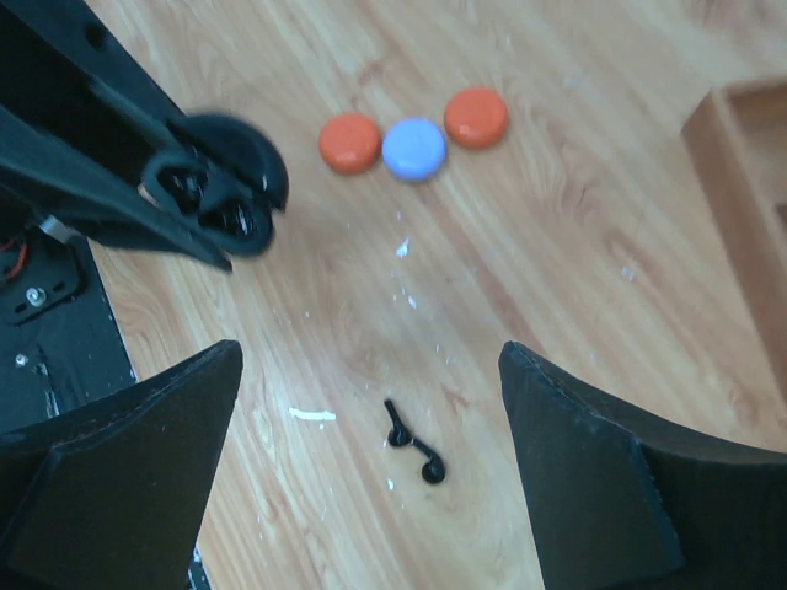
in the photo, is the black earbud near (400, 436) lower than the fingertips Yes.
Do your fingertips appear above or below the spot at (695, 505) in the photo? In the photo, the fingertips are above the spot at (695, 505).
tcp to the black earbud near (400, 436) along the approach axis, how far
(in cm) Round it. Close to 5 centimetres.
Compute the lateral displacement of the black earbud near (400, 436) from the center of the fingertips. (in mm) For the black earbud near (400, 436): 13 millimetres right.
